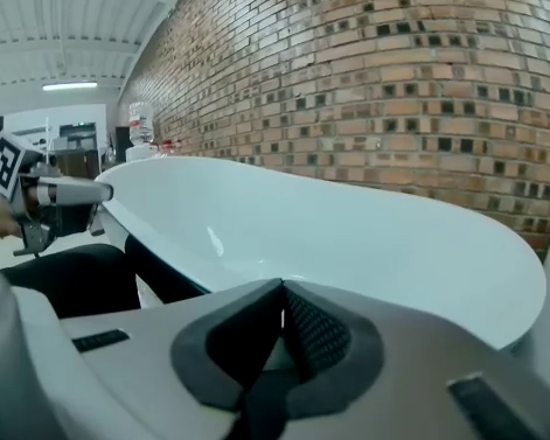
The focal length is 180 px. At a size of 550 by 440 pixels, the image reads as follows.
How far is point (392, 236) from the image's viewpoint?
1.705 feet

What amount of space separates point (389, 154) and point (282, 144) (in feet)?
1.500

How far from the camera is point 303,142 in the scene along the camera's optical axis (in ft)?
2.269

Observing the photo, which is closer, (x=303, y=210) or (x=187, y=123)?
(x=303, y=210)

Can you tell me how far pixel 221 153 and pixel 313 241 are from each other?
0.779 m

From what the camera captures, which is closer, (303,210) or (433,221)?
(433,221)

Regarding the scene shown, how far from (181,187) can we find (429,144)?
106.2 centimetres

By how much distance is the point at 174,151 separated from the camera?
1143mm

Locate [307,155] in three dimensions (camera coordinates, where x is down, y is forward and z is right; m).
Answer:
(-0.269, 0.700, 0.138)

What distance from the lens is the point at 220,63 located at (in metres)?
0.808

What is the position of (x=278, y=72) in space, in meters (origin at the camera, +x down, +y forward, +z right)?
(-0.662, 0.634, 0.012)

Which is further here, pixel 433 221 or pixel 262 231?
pixel 262 231

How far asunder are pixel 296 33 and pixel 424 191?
32.85 inches

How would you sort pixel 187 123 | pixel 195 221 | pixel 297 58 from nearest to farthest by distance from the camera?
pixel 297 58 → pixel 195 221 → pixel 187 123

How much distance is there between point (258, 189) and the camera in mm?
827

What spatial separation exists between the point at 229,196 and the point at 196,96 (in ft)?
2.775

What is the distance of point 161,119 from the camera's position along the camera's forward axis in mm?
1496

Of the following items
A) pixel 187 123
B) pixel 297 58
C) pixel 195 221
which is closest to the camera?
pixel 297 58

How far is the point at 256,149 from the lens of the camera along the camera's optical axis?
0.858 meters

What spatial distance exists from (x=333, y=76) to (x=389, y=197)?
497 millimetres

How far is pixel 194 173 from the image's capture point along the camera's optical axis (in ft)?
2.878

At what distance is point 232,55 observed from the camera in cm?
73.5

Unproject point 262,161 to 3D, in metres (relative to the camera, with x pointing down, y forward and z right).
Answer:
(-0.296, 0.861, -0.067)
